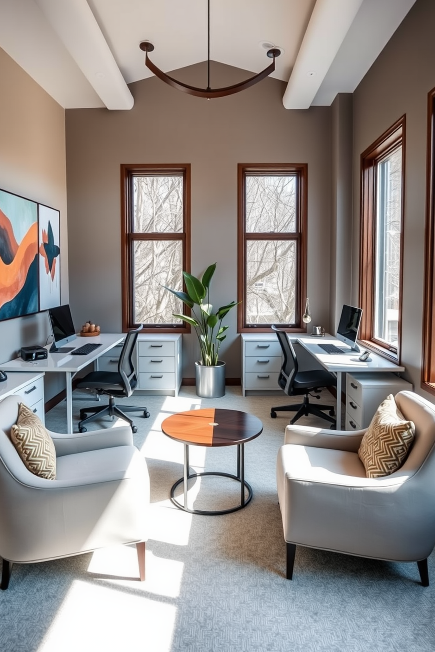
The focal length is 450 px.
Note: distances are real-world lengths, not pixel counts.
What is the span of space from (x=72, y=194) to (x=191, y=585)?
4300 mm

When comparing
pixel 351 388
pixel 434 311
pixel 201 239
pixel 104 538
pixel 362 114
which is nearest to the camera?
pixel 104 538

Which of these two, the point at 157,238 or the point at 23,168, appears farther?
the point at 157,238

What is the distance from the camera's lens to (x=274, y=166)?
4993mm

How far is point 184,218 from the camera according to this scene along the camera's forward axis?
5089 millimetres

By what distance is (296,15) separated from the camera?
3.56 meters

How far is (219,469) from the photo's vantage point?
305 centimetres

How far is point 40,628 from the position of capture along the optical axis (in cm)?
165

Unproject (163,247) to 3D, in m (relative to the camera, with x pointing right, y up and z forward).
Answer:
(-0.63, 0.90, 5.16)

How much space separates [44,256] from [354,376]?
2985 mm

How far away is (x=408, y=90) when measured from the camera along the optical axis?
10.2 ft

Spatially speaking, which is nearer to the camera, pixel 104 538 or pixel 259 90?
pixel 104 538

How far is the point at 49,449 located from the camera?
2.03 m

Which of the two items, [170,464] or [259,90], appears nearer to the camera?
[170,464]

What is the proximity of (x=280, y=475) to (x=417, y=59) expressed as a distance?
278cm

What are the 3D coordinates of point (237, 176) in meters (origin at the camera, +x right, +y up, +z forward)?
(0.22, 1.66, 4.98)

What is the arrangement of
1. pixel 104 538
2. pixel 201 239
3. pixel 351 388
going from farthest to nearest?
1. pixel 201 239
2. pixel 351 388
3. pixel 104 538

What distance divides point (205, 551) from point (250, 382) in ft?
8.88

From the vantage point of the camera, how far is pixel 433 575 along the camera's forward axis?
6.47ft

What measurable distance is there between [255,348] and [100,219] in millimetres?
2266

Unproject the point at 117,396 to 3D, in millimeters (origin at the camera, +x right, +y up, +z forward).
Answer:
(-841, -594, 3776)

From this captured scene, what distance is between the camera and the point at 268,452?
334 centimetres

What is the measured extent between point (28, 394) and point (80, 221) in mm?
2716
